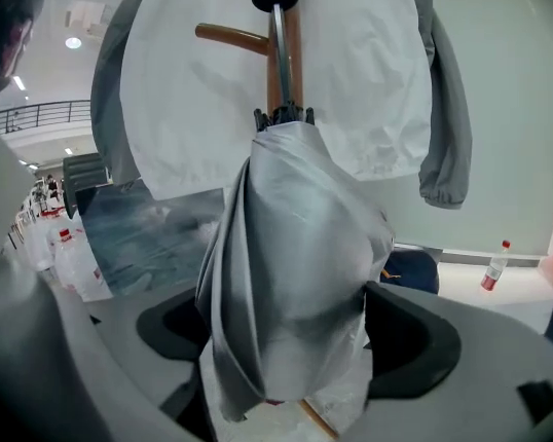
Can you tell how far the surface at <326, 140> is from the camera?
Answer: 182mm.
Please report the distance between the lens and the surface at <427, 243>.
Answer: 500mm.
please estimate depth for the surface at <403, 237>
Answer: 543mm.
